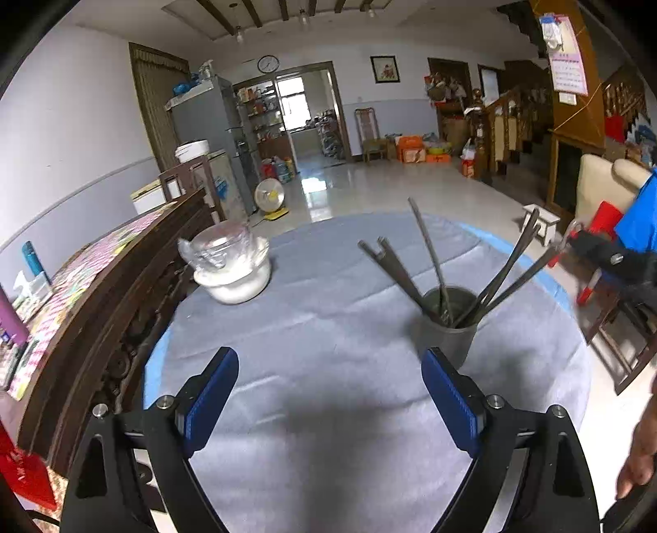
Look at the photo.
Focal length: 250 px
Query: Measure how far the grey metal cup near 445,332 and the grey cloth near 328,328 are from each other. [cm] Round it. Leave out the unit.
Result: 22
Query: Please report the distance between the lens and the grey metal cup near 445,332. [cm] Round it. Leave out the unit.
Result: 25
Query: Check whether the distance from the camera to pixel 327,92 is below 800 centimetres.
Result: Yes.
Query: Check if pixel 269,440 is closer to camera than the white bowl near 233,279.
Result: Yes.
